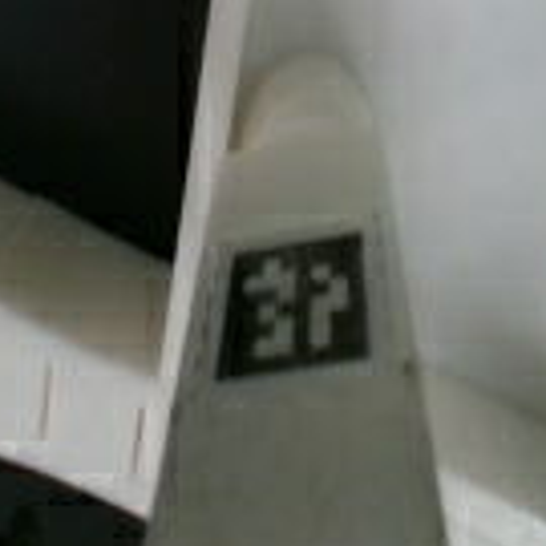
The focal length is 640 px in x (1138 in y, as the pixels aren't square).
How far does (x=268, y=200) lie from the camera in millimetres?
110

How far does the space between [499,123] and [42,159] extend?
110 millimetres

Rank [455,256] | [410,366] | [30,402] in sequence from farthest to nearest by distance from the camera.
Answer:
[455,256]
[30,402]
[410,366]

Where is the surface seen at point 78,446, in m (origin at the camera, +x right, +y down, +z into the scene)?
(-0.042, 0.021, 0.141)

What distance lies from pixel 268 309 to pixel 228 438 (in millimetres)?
17

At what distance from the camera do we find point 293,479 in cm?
7.1

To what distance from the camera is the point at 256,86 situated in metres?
0.148

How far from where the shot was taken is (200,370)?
0.276 ft

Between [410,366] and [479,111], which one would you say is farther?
[479,111]

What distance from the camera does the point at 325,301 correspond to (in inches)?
3.51

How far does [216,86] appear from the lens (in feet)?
0.400

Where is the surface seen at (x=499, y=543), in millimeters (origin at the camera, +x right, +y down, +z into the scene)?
(52, 35, 146)

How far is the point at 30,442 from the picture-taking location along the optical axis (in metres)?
0.140

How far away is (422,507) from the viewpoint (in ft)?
0.217

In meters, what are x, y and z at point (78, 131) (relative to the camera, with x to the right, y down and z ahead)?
(-0.047, -0.019, 0.156)

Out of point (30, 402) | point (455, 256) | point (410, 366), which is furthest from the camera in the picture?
point (455, 256)

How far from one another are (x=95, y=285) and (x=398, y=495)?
0.100m

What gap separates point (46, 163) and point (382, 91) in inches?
3.25

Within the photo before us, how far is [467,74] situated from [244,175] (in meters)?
0.060

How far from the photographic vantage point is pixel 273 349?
3.33 inches

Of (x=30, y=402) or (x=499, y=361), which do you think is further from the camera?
(x=499, y=361)

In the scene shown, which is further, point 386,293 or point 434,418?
point 434,418
